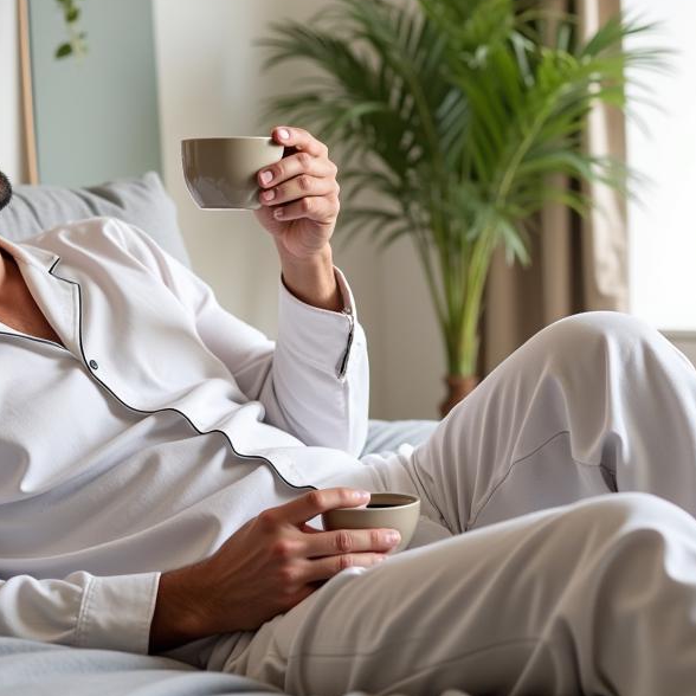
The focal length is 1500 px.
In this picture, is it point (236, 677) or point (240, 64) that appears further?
point (240, 64)

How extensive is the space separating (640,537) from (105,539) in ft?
2.42

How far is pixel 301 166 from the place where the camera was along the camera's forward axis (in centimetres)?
171

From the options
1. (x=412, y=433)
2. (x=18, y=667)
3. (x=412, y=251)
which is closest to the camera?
(x=18, y=667)

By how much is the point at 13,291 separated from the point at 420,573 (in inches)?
33.0

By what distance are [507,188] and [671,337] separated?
0.65 metres

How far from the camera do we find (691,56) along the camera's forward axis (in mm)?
4068

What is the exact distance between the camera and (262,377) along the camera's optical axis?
6.76 ft

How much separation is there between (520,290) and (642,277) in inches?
12.7

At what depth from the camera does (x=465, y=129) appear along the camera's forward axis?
12.3 feet

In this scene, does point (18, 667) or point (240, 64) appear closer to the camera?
point (18, 667)

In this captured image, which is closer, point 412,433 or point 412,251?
point 412,433

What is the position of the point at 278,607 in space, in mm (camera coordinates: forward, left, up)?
(1457, 67, -248)

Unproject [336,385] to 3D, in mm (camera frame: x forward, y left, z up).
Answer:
(1917, 14, -47)

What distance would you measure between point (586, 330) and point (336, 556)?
0.36m

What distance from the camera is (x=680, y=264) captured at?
412cm

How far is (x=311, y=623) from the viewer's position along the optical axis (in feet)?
4.53

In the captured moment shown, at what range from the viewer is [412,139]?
3.81 meters

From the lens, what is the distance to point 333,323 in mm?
1896

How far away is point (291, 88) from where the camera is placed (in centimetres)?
414

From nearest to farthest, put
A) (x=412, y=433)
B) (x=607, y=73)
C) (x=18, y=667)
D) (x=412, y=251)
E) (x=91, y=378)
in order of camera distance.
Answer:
1. (x=18, y=667)
2. (x=91, y=378)
3. (x=412, y=433)
4. (x=607, y=73)
5. (x=412, y=251)

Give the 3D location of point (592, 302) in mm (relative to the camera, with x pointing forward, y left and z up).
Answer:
(3911, -632, 119)

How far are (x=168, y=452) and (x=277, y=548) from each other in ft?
1.16
